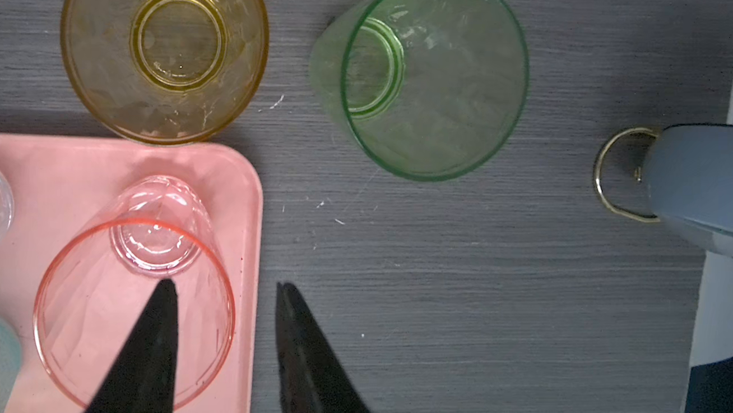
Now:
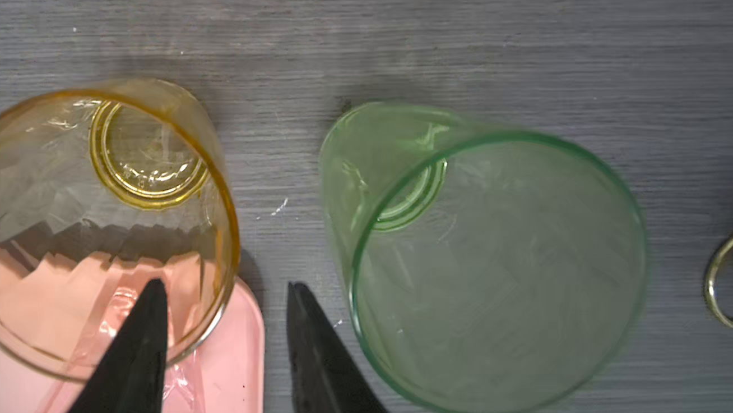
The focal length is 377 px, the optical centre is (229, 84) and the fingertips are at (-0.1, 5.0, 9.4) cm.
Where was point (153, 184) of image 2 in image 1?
[178, 75]
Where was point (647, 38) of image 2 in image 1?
out of view
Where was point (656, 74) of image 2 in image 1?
[552, 10]
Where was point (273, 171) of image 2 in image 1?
[273, 71]
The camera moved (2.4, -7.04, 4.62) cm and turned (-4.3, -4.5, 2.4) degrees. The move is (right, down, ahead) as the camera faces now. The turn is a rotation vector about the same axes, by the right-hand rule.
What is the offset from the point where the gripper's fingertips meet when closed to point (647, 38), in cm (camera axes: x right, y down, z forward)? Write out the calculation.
Same point in image 1: out of view, so can't triangulate
Depth by eye: about 18.4 cm
Right of the camera: about 20.5 cm
Down from the camera: about -2.1 cm
Offset = (right, down, depth) - fingertips = (20.5, -2.1, 18.4) - (-0.1, 5.0, 9.4) = (20.6, -7.1, 9.0) cm
Between the fingers? no
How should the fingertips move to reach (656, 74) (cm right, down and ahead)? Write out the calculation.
Same point in image 1: (552, 10)
Lens distortion: small
With the camera's turn undone = (552, 10) rotated by (4.3, 4.5, -2.4) degrees = (610, -42)
Parallax in y = -42 - 74 = -116 px
Pixels from centre = -42 - 84 = -126 px
Depth = (focal length * move down - pixels from centre * move ahead) / parallax = (377 * (-7.04) - (-126) * 4.62) / (-116) = (-2654.08 - (-582.12)) / (-116) = -2071.96 / (-116) = 17.9 cm
Right of the camera = (x - centre x) * depth / focal length = (656 - 229) * 17.9 / 377 = 20.3 cm
Down from the camera = (y - centre y) * depth / focal length = (74 - 84) * 17.9 / 377 = -0.5 cm
Offset = (right, down, depth) - fingertips = (20.3, -0.5, 17.9) - (-0.1, 5.0, 9.4) = (20.4, -5.5, 8.5) cm
Between the fingers? no
